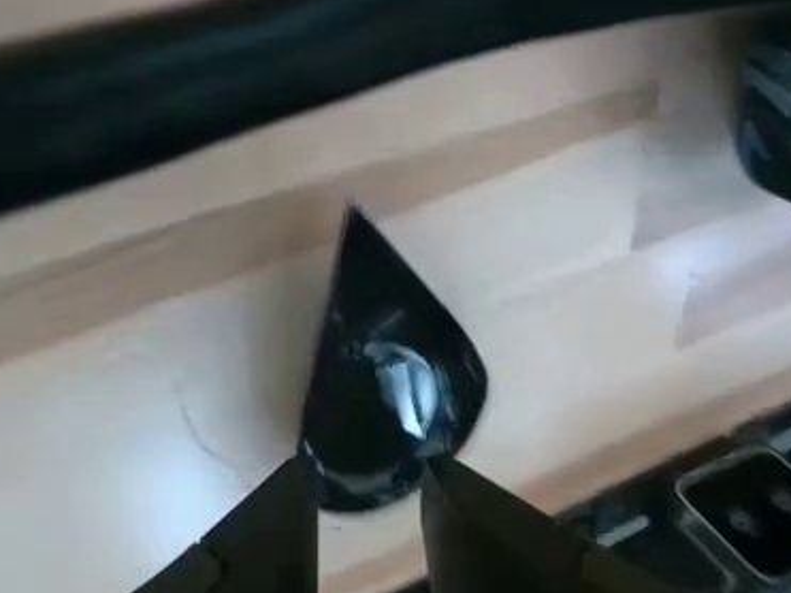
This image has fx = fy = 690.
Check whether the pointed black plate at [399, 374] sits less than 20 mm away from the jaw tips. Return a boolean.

false

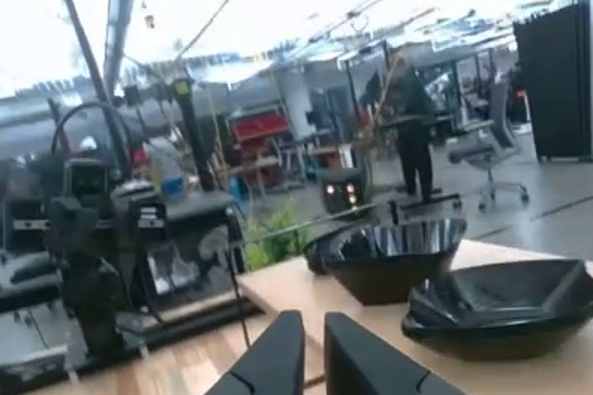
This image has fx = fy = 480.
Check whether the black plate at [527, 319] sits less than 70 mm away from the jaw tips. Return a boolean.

false

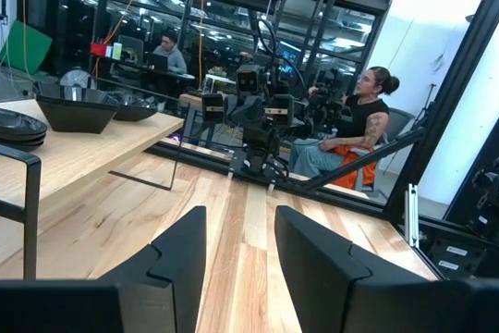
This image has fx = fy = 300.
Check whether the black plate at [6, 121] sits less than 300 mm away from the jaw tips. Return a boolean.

true

